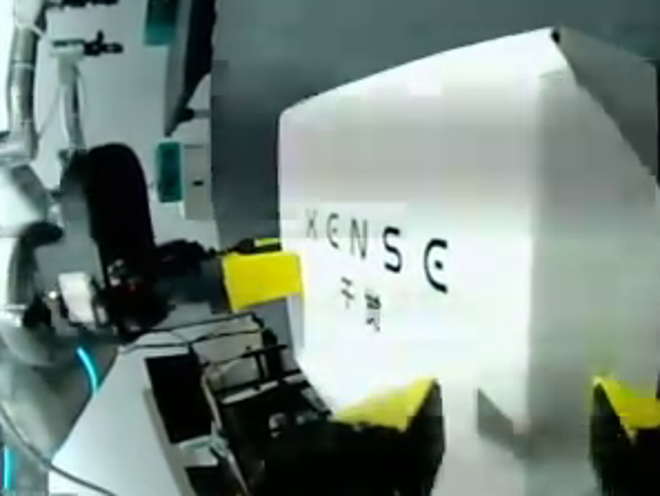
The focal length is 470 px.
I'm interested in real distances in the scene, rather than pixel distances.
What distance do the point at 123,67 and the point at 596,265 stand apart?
315.0 centimetres

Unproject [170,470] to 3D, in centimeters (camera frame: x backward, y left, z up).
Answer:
(-309.0, 133.9, -160.7)

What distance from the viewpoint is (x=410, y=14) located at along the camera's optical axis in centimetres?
20.1

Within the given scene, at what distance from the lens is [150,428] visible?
3021 mm

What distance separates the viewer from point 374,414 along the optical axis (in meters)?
0.093

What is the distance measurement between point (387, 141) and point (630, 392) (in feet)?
0.340

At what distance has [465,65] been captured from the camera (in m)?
0.108

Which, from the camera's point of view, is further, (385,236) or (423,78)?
(385,236)

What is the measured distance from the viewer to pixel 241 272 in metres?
0.257

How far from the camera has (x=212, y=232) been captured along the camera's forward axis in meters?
3.163

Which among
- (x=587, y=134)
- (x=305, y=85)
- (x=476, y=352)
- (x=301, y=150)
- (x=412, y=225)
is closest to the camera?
(x=587, y=134)

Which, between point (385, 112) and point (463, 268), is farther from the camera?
point (385, 112)

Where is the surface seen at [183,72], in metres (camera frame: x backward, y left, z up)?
(-1.204, 0.444, 0.457)

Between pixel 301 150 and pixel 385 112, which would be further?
pixel 301 150

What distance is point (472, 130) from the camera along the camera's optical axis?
0.108m

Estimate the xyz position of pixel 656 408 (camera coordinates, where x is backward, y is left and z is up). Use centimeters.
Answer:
(-7.1, -6.1, -3.4)

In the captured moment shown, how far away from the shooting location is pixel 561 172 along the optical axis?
9.0 centimetres

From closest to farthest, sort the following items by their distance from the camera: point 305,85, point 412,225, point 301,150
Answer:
1. point 412,225
2. point 301,150
3. point 305,85

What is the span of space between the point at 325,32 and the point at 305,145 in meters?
0.115

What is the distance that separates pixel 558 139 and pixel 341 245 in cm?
11.5

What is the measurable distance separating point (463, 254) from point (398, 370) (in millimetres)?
60

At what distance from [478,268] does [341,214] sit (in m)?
0.086

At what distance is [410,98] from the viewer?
0.132m
